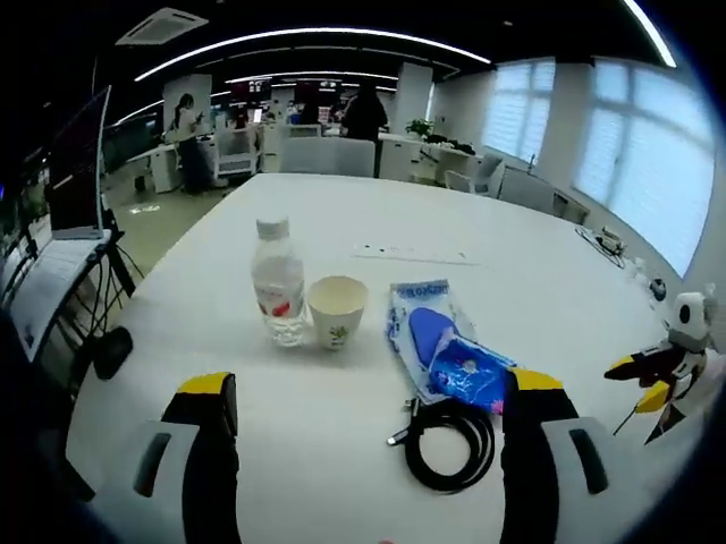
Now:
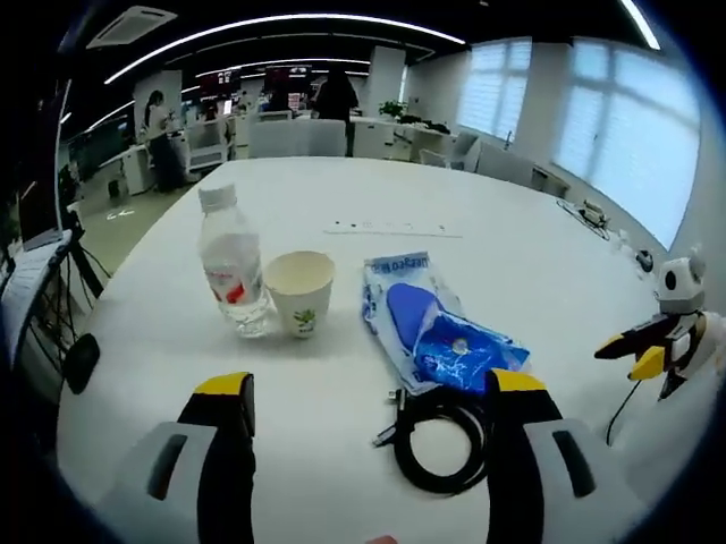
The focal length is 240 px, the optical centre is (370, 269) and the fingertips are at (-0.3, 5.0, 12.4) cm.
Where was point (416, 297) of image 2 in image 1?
[435, 321]
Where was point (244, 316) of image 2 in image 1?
[285, 328]
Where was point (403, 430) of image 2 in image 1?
[414, 433]
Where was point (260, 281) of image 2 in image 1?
[302, 300]
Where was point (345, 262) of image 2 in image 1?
[373, 285]
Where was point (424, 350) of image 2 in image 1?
[438, 367]
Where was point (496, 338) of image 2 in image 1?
[502, 361]
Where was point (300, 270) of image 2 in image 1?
[338, 293]
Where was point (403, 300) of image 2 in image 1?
[423, 323]
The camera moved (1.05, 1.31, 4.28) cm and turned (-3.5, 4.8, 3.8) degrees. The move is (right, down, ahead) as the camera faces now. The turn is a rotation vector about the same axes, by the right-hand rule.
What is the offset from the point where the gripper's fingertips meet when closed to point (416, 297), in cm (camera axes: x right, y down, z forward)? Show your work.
In image 1: (435, 321)
Lens distortion: small
With the camera's turn undone = (435, 321) rotated by (3.5, -4.8, -3.8) degrees = (416, 301)
Disparity in y = 301 - 297 = 4 px, too small to triangulate
Estimated depth ≈ 31.8 cm
Right of the camera ≈ 6.3 cm
Down from the camera ≈ 3.8 cm
From the fingertips = (right, down, depth) - fingertips = (6.3, 3.8, 31.8) - (-0.3, 5.0, 12.4) = (6.6, -1.2, 19.4) cm
Between the fingers? no
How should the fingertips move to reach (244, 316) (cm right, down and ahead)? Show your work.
In image 1: (285, 328)
Lens distortion: too large to triangulate
Estimated depth ≈ 22.1 cm
Right of the camera ≈ -13.0 cm
Down from the camera ≈ 4.9 cm
From the fingertips = (right, down, depth) - fingertips = (-13.0, 4.9, 22.1) - (-0.3, 5.0, 12.4) = (-12.7, -0.1, 9.7) cm
Between the fingers? no
